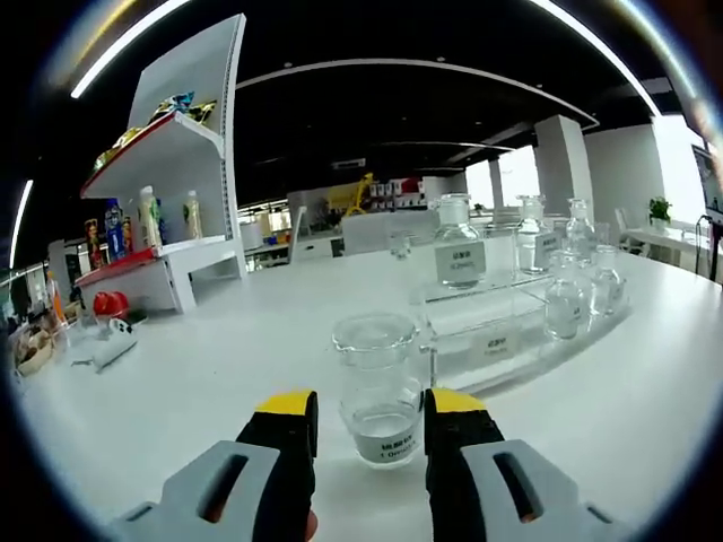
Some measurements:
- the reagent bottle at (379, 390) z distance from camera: 10 centimeters
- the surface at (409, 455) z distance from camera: 11 centimeters
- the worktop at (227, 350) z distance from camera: 27 centimeters
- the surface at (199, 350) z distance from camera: 27 centimeters
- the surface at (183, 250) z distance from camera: 47 centimeters
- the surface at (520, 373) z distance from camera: 17 centimeters
